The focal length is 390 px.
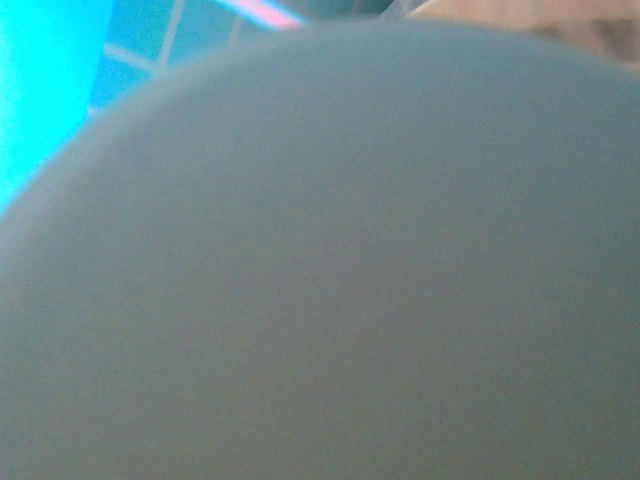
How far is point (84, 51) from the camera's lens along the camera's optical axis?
8.69 inches

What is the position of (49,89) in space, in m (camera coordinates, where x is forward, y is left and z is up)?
(0.220, 0.155, 0.088)

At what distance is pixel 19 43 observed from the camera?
0.208 meters

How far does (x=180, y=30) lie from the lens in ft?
0.766

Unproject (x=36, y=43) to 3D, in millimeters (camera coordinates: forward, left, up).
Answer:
(211, 155, 109)

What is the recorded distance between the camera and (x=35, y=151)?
0.748ft

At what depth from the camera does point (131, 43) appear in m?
0.227

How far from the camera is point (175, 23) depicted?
231 millimetres

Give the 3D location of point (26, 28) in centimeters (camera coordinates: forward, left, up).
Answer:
(20.7, 15.8, 11.5)

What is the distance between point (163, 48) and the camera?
233 millimetres

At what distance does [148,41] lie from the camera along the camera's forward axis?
22.9 cm

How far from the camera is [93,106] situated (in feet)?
0.758
